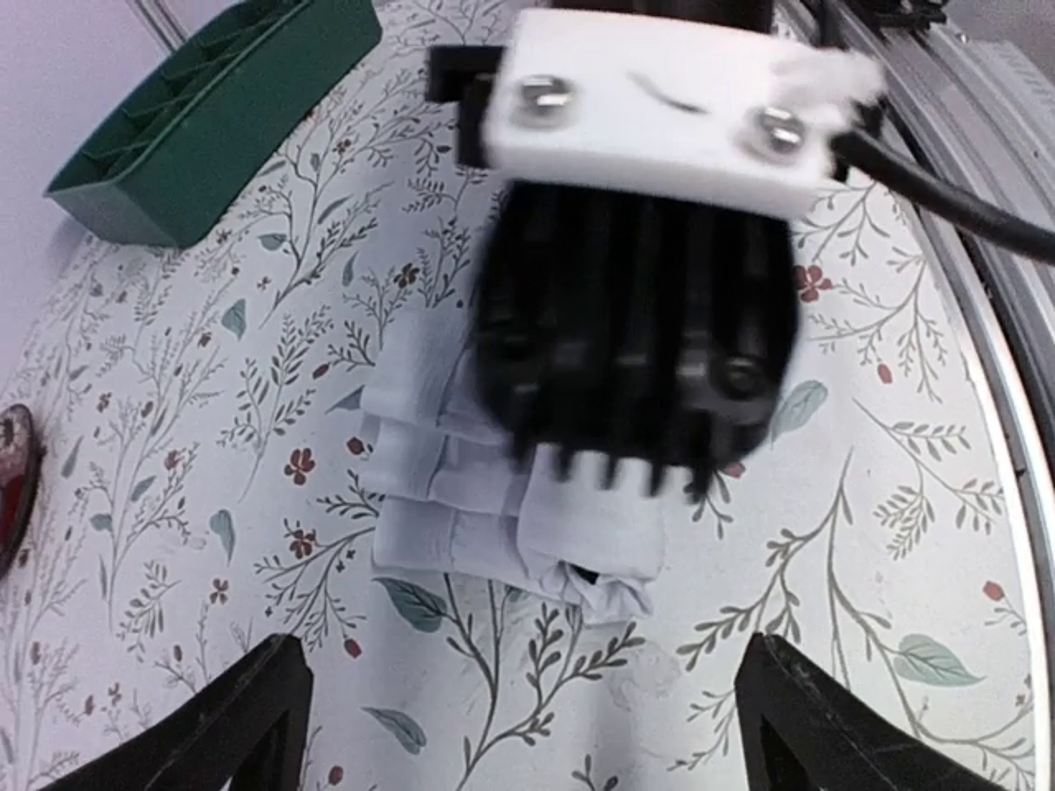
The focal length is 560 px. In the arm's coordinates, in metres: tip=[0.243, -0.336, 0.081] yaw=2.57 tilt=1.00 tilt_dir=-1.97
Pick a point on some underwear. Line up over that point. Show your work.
Underwear: at (478, 495)
Going straight down, the gripper lands at: (591, 676)
Error right in the picture ~ -0.033 m
Error up in the picture ~ 0.061 m
Picture right, in the arm's axes = (cos(yaw), sin(yaw)) = (cos(2.57), sin(2.57)) = (-0.841, 0.541)
Picture up, in the arm's axes = (-sin(yaw), cos(yaw)) = (-0.541, -0.841)
Move = error right * picture right + error up * picture up = -0.033 * (-0.841, 0.541) + 0.061 * (-0.541, -0.841) = (-0.005, -0.069) m
New position = tip + move = (0.243, -0.336) + (-0.005, -0.069) = (0.238, -0.405) m
Length of the move = sqrt((-0.005)**2 + (-0.069)**2) = 0.069 m
Lined up to begin with (within 0.02 m)? 0.069 >= 0.02, so no
